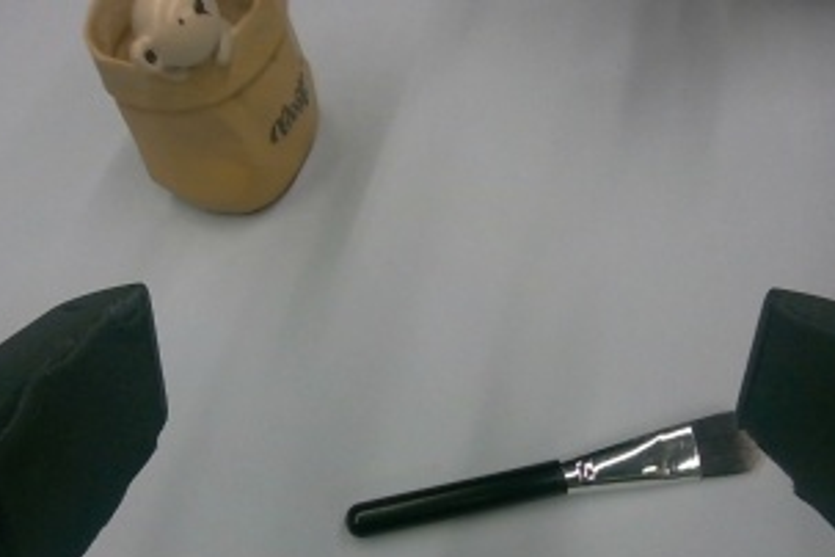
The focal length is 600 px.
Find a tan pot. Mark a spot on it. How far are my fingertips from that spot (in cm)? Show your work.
Where the fingertips would meet: pixel (461, 341), depth ~ 11.2 cm
Tan pot: pixel (216, 117), depth ~ 22.4 cm
Forward = object depth - fingertip depth = 22.4 - 11.2 = 11.2 cm
Right of the fingertips ~ -8.2 cm
Down from the fingertips ~ -8.2 cm
Straight-line distance = sqrt(forward**2 + right**2 + down**2) = sqrt(11.2**2 + (-8.2)**2 + (-8.2)**2) = 16.1 cm
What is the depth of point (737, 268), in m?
0.234
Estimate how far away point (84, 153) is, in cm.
30.2
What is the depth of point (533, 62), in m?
0.294
